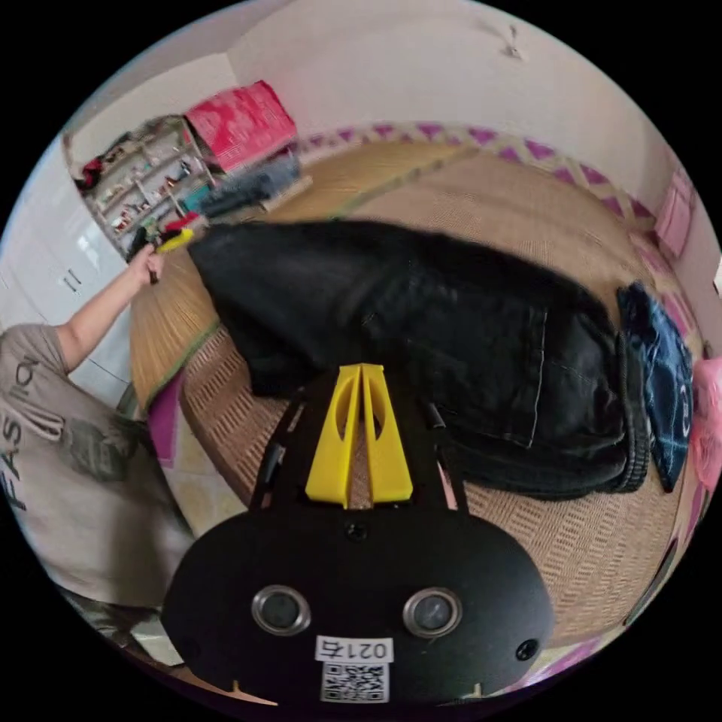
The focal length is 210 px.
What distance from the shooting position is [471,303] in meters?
0.307

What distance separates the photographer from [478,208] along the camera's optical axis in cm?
46.7

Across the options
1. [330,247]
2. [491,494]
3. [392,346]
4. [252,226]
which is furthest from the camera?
[252,226]

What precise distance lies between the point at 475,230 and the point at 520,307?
26.8cm

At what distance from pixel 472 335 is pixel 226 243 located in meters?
0.791

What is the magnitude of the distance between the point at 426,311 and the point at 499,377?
0.467 ft

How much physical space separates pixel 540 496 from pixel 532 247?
20.32 inches

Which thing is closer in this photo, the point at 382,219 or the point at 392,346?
the point at 392,346

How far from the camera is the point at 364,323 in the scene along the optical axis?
31.0 cm

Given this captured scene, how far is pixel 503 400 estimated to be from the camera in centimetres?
23.5

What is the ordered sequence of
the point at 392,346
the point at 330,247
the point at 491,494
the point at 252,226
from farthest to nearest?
the point at 252,226, the point at 330,247, the point at 392,346, the point at 491,494

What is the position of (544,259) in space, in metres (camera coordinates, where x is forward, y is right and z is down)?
(0.349, 0.410, -0.256)

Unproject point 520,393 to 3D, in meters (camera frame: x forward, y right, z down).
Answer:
(0.233, 0.198, 0.028)

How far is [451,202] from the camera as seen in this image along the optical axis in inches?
19.43

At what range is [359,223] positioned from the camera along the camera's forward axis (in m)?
0.468

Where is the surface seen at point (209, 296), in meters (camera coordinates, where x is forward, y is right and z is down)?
(0.462, -0.409, -0.197)

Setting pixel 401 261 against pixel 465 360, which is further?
pixel 401 261

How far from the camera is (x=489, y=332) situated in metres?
0.280

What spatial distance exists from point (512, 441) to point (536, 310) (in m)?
0.222

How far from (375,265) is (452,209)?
0.347 m

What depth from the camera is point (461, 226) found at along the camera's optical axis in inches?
16.88

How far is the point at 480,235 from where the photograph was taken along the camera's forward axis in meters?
0.404

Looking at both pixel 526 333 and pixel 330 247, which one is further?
pixel 330 247
